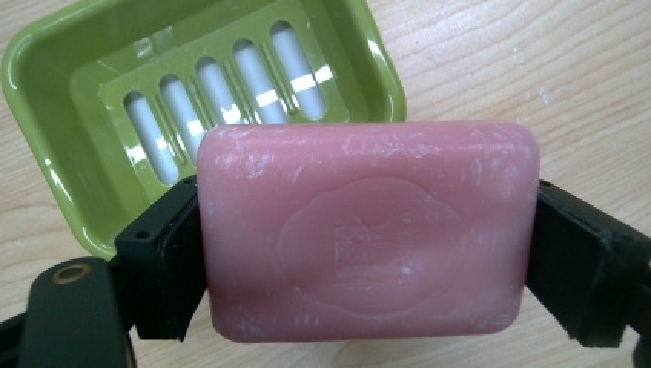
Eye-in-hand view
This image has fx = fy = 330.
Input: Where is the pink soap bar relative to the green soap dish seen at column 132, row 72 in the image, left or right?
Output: right
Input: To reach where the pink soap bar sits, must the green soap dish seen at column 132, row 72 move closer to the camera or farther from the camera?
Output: closer
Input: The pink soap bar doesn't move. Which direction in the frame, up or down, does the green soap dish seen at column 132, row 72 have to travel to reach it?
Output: down
